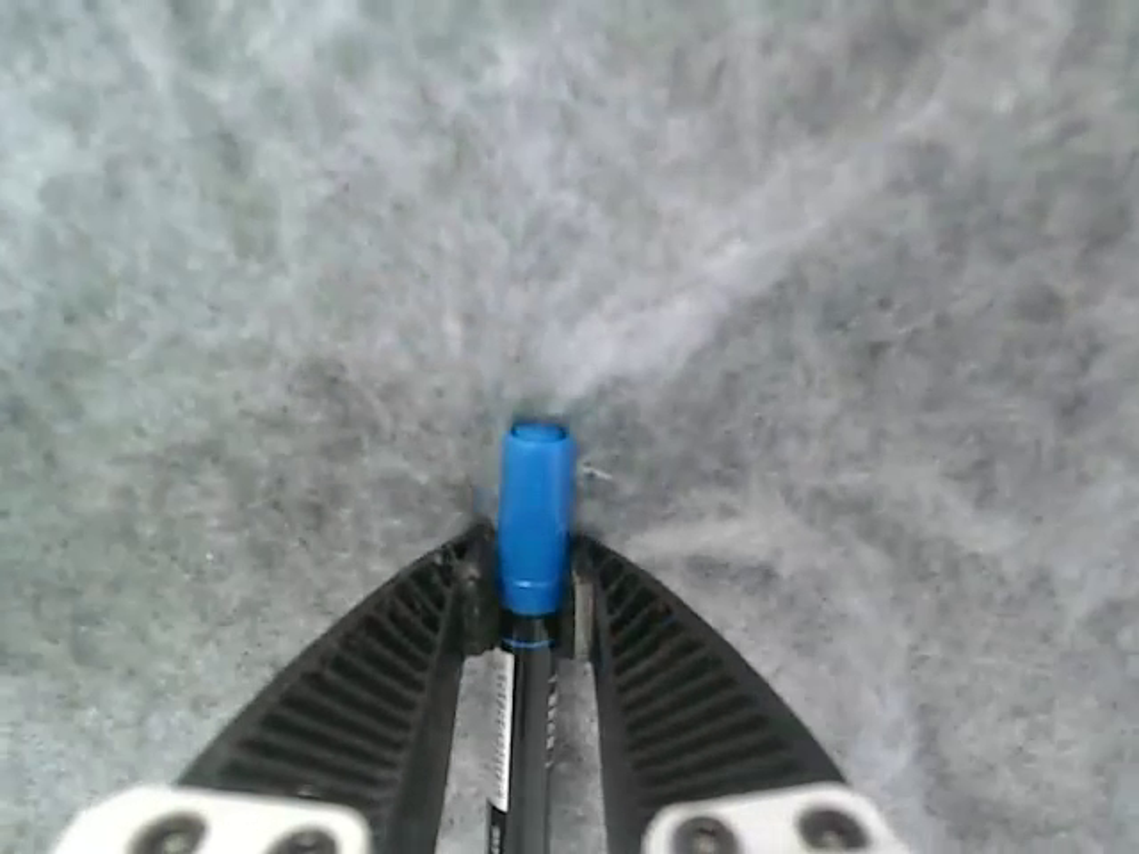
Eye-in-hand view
Query: What would you say the width of the blue cap at pixel x=540, y=452 is, in millimetres?
Result: The blue cap at pixel x=540, y=452 has a width of 12 mm.
Query: Guess the length of the blue cap at pixel x=540, y=452. Measure in millimetres.
Result: The object referred to as the blue cap at pixel x=540, y=452 is roughly 29 mm long.
